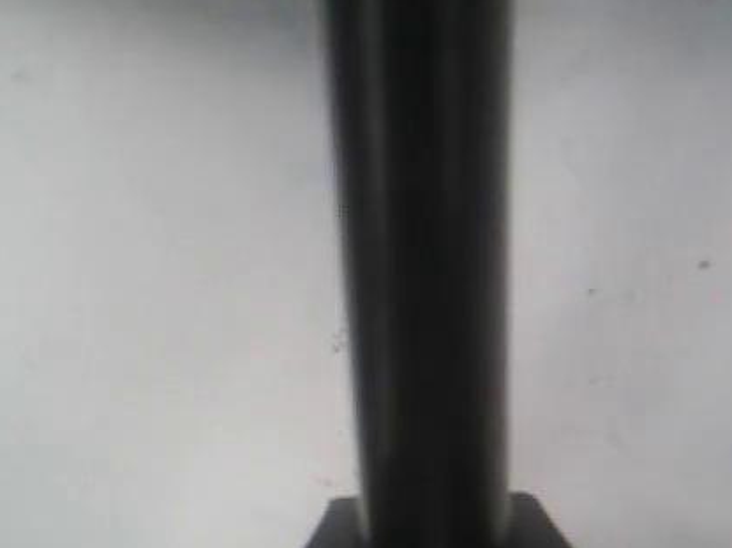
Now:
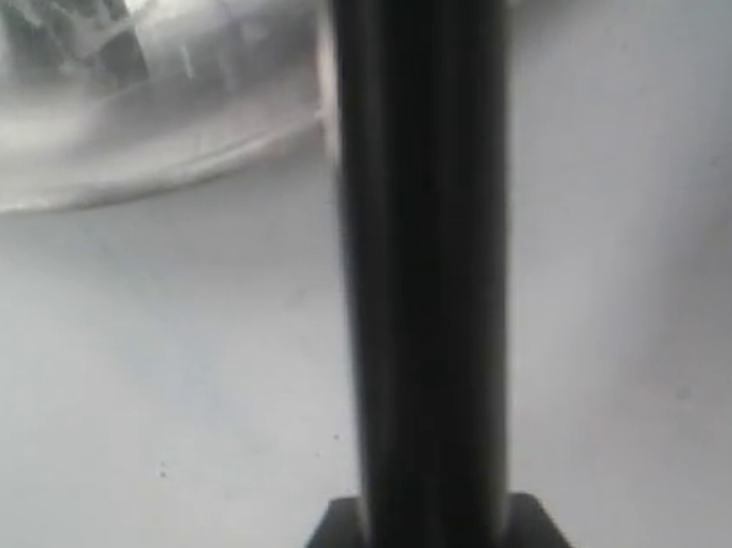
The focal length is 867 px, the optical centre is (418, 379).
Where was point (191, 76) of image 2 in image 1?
out of view
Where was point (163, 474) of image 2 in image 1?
[320, 350]
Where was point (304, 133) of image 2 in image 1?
out of view
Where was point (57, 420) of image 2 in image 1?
[176, 282]
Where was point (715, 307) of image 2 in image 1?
out of view
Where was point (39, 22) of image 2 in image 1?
out of view
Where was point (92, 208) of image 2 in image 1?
out of view
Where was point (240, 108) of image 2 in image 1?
out of view
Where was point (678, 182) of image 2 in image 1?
out of view
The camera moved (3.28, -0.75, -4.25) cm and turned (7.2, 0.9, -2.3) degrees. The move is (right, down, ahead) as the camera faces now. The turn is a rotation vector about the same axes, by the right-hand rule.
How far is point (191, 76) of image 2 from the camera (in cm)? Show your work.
Match in image 1: out of view, so can't triangulate
Estimated depth ~ 13.3 cm
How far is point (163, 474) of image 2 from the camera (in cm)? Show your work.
Match in image 1: (320, 350)
Lens distortion: small
With the camera's turn undone = (320, 350) rotated by (-7.2, -0.9, 2.3) degrees = (305, 455)
Shift in x = 305 - 163 = 142 px
Pixels from centre = 305 - 418 = -113 px
Depth = (focal length * move right - pixels from centre * move ahead) / shift = (867 * 3.28 - (-113) * (-4.25)) / 142 = (2843.76 - 480.25) / 142 = 2363.51 / 142 = 16.6 cm
